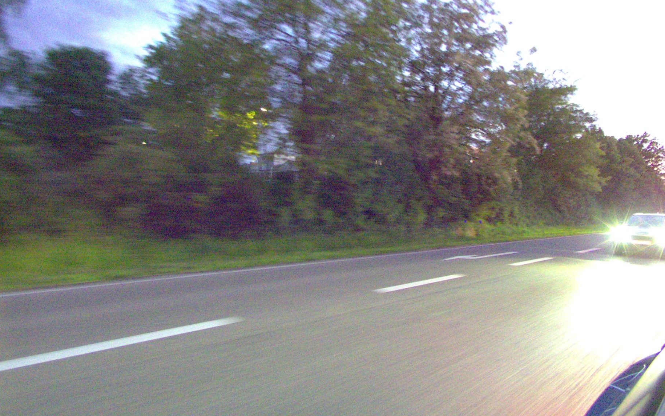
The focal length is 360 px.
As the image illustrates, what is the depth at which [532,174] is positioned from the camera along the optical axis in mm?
32300

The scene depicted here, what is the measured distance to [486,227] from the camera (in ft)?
73.2

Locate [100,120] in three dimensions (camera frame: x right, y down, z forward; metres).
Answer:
(-16.07, -5.83, 24.91)

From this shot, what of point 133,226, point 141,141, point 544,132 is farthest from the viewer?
point 544,132

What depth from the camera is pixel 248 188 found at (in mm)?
13280

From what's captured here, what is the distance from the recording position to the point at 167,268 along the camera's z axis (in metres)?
9.03

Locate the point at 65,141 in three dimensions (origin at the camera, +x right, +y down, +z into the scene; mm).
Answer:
(-17188, -4098, 23113)

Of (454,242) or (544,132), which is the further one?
(544,132)

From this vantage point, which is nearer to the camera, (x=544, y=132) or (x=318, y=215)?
(x=318, y=215)

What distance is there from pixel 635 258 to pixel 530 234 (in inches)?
473

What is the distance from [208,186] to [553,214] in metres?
35.2

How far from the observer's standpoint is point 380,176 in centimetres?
1900

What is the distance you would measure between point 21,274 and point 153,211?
178 inches

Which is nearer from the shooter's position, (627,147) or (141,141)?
(141,141)

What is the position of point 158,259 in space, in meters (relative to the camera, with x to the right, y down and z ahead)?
(-4.69, 1.34, 9.70)

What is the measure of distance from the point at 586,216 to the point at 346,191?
1379 inches

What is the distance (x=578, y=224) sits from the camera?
3521cm

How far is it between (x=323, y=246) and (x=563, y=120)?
29.9 meters

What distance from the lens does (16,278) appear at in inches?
287

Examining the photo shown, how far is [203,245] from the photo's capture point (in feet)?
36.9

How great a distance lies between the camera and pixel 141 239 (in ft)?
33.9

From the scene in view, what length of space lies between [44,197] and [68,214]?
123cm

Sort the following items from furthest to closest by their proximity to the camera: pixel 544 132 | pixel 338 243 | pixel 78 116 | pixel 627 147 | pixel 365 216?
pixel 627 147, pixel 544 132, pixel 78 116, pixel 365 216, pixel 338 243
